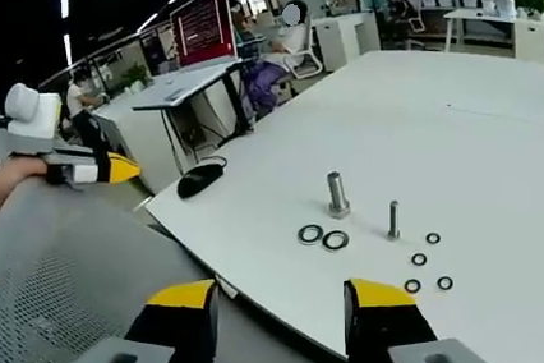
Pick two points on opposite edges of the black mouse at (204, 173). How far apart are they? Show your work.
True span ≈ 11.3 cm
Edge pixels: (178, 192), (220, 163)
Span in the image = √((220 − 178)² + (192 − 163)²) = 51 px
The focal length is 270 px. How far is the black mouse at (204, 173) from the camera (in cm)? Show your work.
Depth = focal length × true span / span in the image = 270 × 11.3 / 51 = 59.8 cm
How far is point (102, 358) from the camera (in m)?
0.047
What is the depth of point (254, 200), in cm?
47.6
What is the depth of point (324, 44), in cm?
368.1
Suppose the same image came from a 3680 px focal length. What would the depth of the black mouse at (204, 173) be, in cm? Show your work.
Depth = focal length × true span / span in the image = 3680 × 11.3 / 51 = 815.4 cm
